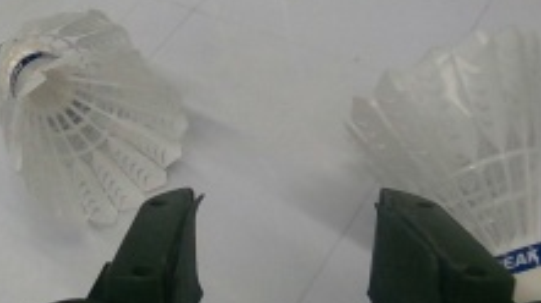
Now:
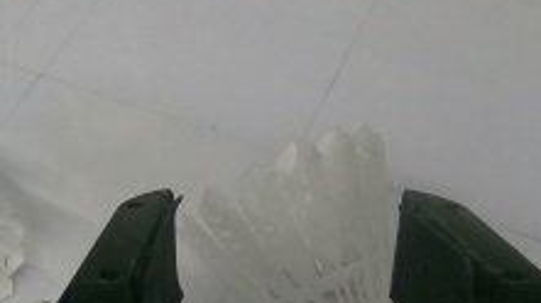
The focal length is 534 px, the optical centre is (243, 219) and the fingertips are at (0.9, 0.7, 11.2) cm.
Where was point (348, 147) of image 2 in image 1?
[520, 43]
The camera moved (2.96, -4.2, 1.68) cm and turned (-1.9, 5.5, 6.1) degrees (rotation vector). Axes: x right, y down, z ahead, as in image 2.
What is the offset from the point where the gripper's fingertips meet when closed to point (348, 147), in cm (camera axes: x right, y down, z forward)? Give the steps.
In image 1: (520, 43)
Lens distortion: small
With the camera's turn undone = (520, 43) rotated by (1.9, -5.5, -6.1) degrees = (441, 6)
Disparity in y = 6 − 147 = -141 px
Pixels from centre = 6 − 219 = -213 px
Depth = (focal length × move down − pixels from centre × move ahead) / disparity = (534 × (-4.2) − (-213) × 1.68) / (-141) = (-2242.8 − (-357.84)) / (-141) = -1884.96 / (-141) = 13.4 cm
Right of the camera = (x − centre x) × depth / focal length = (348 − 243) × 13.4 / 534 = 2.6 cm
Down from the camera = (y − centre y) × depth / focal length = (147 − 219) × 13.4 / 534 = -1.8 cm
Offset = (right, down, depth) − fingertips = (2.6, -1.8, 13.4) − (0.9, 0.7, 11.2) = (1.7, -2.5, 2.2) cm
Between the fingers? no
